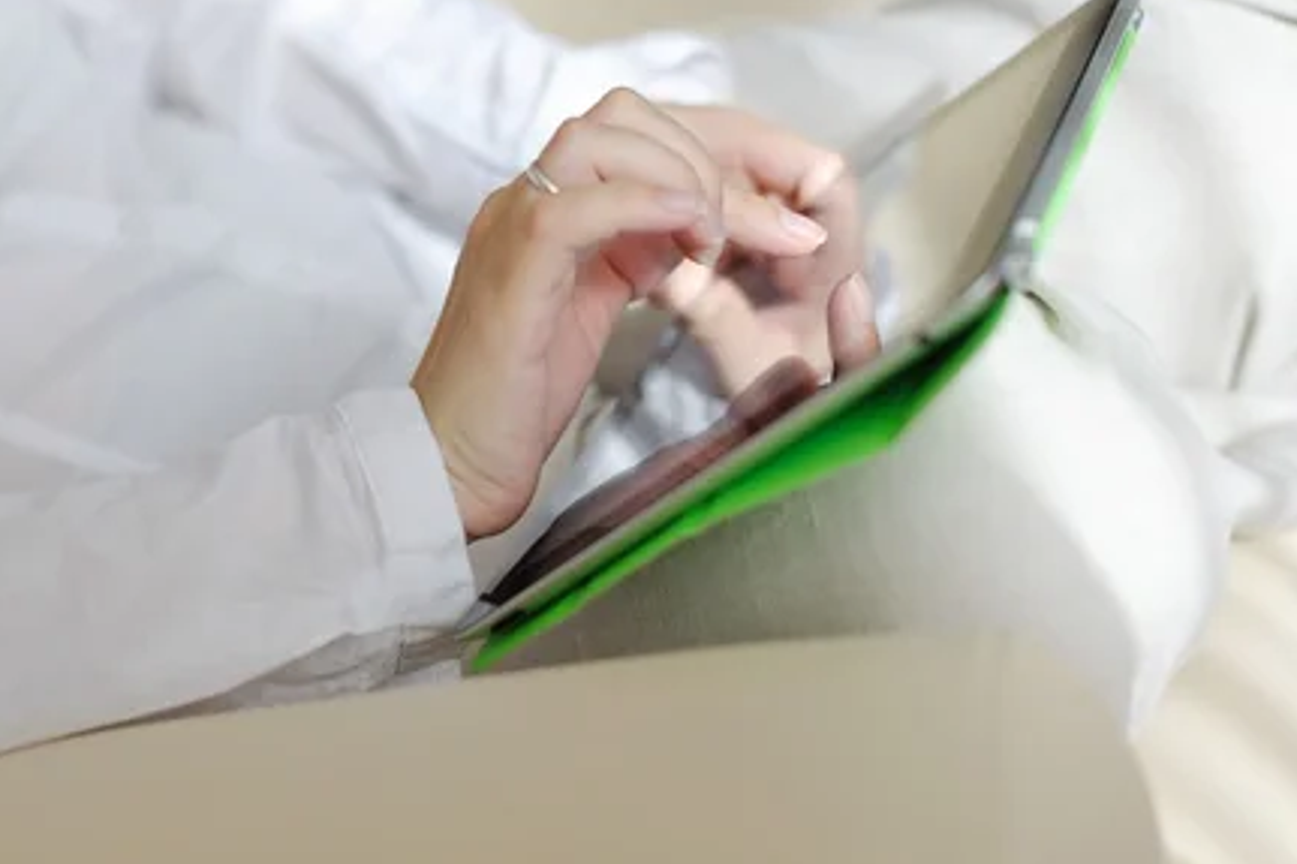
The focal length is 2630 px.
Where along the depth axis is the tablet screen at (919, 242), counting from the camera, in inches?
Approx. 33.1 in
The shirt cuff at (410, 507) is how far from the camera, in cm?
Approx. 78.2 cm
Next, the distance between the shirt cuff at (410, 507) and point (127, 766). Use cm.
Approx. 11.6 cm
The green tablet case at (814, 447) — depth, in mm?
Approx. 689 mm
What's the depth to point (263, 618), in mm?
Approx. 775 mm
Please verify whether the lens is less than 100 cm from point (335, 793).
Yes
